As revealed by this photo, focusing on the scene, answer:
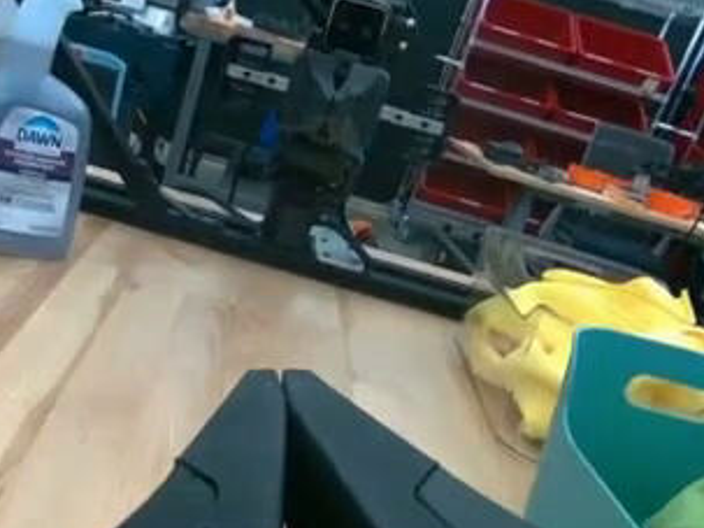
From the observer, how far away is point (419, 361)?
2.127 ft

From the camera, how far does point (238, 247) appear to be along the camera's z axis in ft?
2.428

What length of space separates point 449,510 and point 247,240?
685 millimetres

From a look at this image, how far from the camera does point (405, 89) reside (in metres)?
0.619

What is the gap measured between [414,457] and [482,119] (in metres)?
4.051

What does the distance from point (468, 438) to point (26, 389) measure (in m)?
0.302

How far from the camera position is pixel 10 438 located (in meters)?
0.358

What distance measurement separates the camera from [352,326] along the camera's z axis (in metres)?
0.672

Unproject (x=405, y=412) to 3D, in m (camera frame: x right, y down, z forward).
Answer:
(0.035, 0.106, 0.551)

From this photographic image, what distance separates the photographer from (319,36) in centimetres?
60.9

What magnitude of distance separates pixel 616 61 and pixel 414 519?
424.3 cm

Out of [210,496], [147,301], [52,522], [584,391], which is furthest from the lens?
[147,301]

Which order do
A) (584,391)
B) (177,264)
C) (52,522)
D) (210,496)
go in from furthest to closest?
(177,264) > (584,391) > (52,522) > (210,496)

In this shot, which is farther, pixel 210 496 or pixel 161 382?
pixel 161 382

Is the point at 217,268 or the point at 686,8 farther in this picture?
the point at 686,8

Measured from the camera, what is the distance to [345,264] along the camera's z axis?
2.507ft

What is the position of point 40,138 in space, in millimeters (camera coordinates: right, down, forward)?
(-240, -98, 551)

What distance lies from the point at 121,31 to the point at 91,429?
2.377 meters

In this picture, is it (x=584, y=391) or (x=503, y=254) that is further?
(x=503, y=254)

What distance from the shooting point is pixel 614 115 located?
160.18 inches

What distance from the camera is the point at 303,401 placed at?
0.095 meters

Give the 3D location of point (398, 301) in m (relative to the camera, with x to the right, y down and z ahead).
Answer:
(0.042, 0.037, 0.766)

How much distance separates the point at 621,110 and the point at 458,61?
83.9 cm
